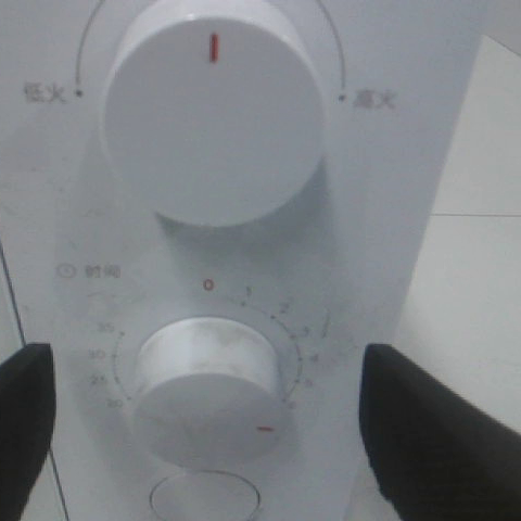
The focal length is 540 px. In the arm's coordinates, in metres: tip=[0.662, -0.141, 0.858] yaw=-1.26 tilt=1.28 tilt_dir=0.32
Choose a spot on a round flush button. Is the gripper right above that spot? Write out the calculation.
Round flush button: at (205, 494)
Where the gripper would land: (210, 390)
Offset right in the picture ≈ -0.003 m
Offset up in the picture ≈ 0.015 m, ignoring height (the point only appears below the landing spot because of the viewpoint)
Picture right, in the arm's axes = (cos(yaw), sin(yaw)) = (cos(-1.26), sin(-1.26)) = (0.306, -0.952)
Picture up, in the arm's axes = (-sin(yaw), cos(yaw)) = (0.952, 0.306)
Move = offset right · picture right + offset up · picture up = -0.003 · (0.306, -0.952) + 0.015 · (0.952, 0.306) = (0.013, 0.007) m
Goal = tip + move = (0.662, -0.141) + (0.013, 0.007) = (0.675, -0.134) m
Distance to move = √(0.013² + 0.007²) = 0.015 m
Lined up (within 0.02 m)? 0.015 < 0.02, so yes
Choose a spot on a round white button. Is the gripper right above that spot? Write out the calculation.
Round white button: at (213, 107)
Where the gripper would land: (210, 390)
Offset right in the picture ≈ 0.001 m
Offset up in the picture ≈ 0.010 m
Picture right, in the arm's axes = (cos(yaw), sin(yaw)) = (cos(-1.26), sin(-1.26)) = (0.306, -0.952)
Picture up, in the arm's axes = (-sin(yaw), cos(yaw)) = (0.952, 0.306)
Move = offset right · picture right + offset up · picture up = 0.001 · (0.306, -0.952) + 0.010 · (0.952, 0.306) = (0.010, 0.002) m
Goal = tip + move = (0.662, -0.141) + (0.010, 0.002) = (0.672, -0.139) m
Distance to move = √(0.010² + 0.002²) = 0.010 m
Lined up (within 0.02 m)? 0.010 < 0.02, so yes
